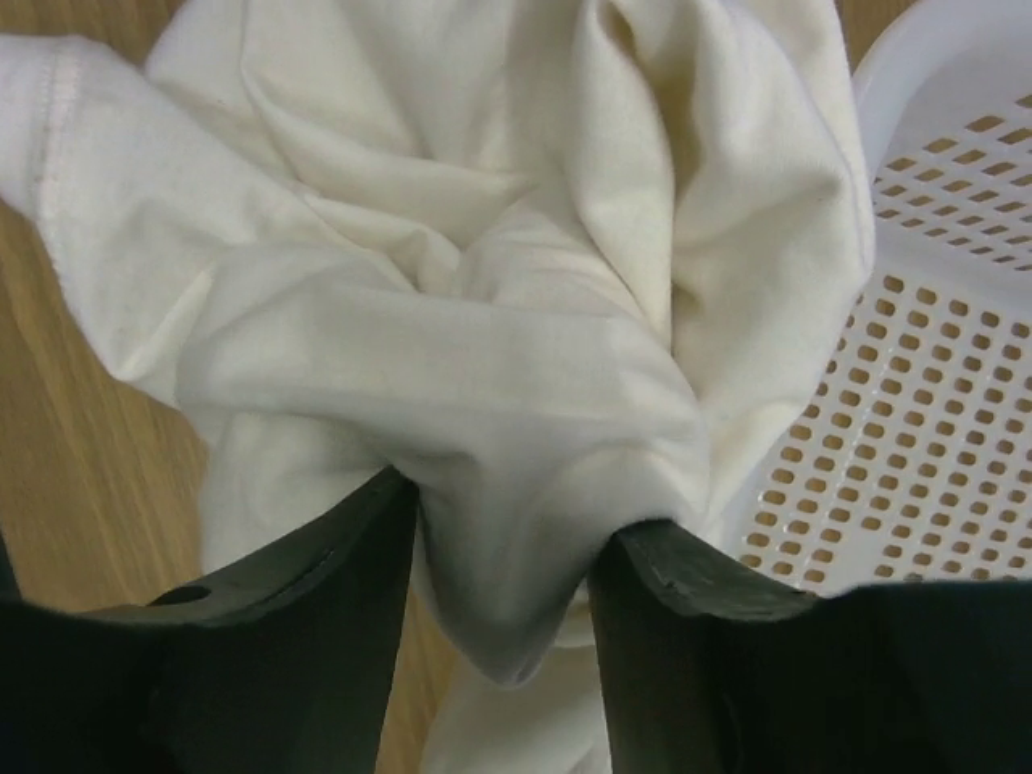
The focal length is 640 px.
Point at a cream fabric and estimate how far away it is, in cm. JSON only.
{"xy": [528, 253], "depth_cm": 12.8}
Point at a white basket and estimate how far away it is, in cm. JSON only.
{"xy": [900, 476], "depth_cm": 25.8}
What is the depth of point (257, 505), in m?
0.13
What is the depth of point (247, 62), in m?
0.16
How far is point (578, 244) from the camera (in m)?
0.13
